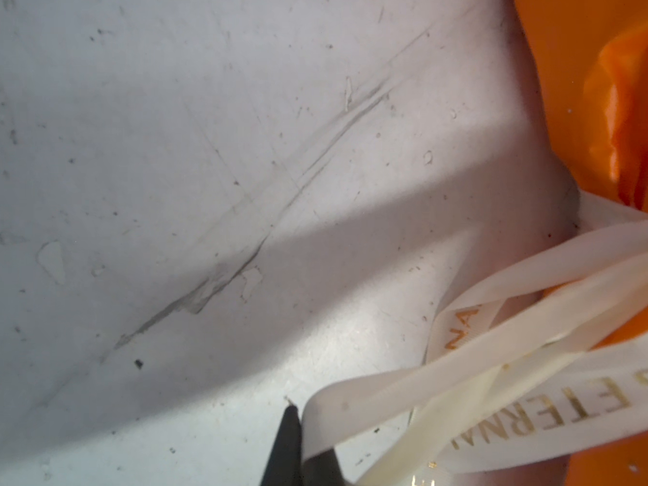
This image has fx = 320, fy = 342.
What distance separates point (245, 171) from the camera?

It's 10.0 centimeters away.

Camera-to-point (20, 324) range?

Depth: 8.6 centimeters.

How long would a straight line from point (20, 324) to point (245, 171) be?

roughly 7.5 centimeters

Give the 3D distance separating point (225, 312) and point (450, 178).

roughly 9.3 centimeters

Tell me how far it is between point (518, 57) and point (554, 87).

About 1.7 centimeters, straight-line.

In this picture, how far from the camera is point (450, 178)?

I'd estimate 12.5 centimeters.

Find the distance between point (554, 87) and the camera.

Maybe 12.0 centimeters.

